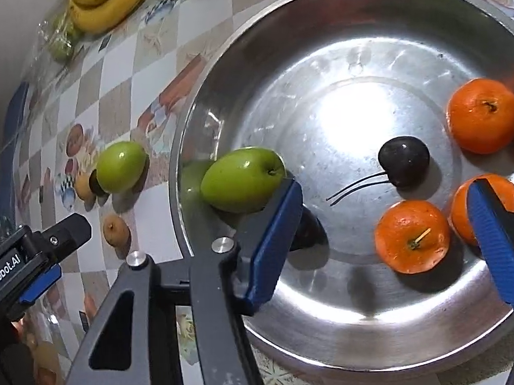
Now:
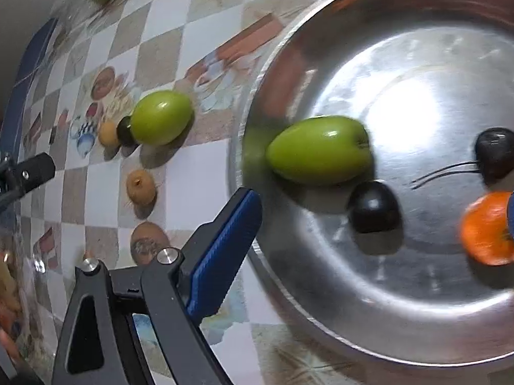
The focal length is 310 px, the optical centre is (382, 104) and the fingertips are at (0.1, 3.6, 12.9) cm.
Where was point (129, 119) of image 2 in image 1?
[96, 172]
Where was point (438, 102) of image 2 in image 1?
[349, 116]
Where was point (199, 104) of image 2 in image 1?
[151, 149]
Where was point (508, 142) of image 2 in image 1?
[410, 150]
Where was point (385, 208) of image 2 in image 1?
[299, 227]
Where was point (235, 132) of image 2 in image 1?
[172, 174]
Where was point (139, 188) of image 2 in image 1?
[113, 232]
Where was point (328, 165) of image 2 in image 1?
[245, 194]
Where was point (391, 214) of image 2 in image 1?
[308, 232]
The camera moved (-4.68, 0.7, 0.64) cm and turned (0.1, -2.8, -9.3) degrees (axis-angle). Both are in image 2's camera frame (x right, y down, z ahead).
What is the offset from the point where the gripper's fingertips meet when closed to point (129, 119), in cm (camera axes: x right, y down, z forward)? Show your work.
Same point in image 1: (96, 172)
Lens distortion: too large to triangulate
Estimated depth ≈ 19.3 cm
Right of the camera ≈ -20.9 cm
Down from the camera ≈ 1.3 cm
Offset = (right, down, depth) - fingertips = (-20.9, 1.3, 19.3) - (0.1, 3.6, 12.9) = (-21.0, -2.3, 6.4) cm
Would closing now pinch that exact spot? no
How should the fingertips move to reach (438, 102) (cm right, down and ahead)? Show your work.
Same point in image 1: (349, 116)
Lens distortion: small
Corrected for the turn = (349, 116) rotated by (-0.1, 2.8, 9.3) degrees = (363, 112)
Disparity in x = 363 - 438 = -75 px
Pixels from centre = 363 - 382 = -19 px
Depth = (focal length * move right - pixels from centre * move ahead) / disparity = (310 * (-4.68) - (-19) * 0.64) / (-75) = (-1450.8 - (-12.16)) / (-75) = -1438.64 / (-75) = 19.2 cm
Right of the camera = (x - centre x) * depth / focal length = (438 - 382) * 19.2 / 310 = 3.5 cm
Down from the camera = (y - centre y) * depth / focal length = (102 - 104) * 19.2 / 310 = -0.1 cm
Offset = (right, down, depth) - fingertips = (3.5, -0.1, 19.2) - (0.1, 3.6, 12.9) = (3.4, -3.7, 6.3) cm
Would closing now pinch that exact spot? no
